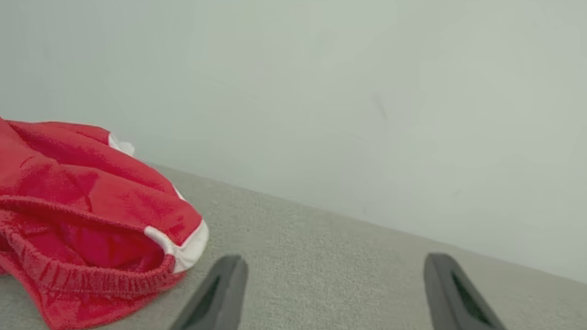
Please verify whether the lens is less than 81 cm from the spot at pixel <185, 26>. (Y/N)
Y.
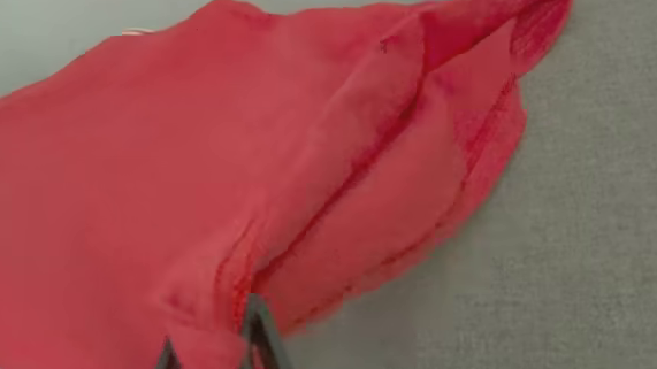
Please verify whether the lens is less than 13 cm from the spot at pixel <616, 90>. (Y/N)
N.
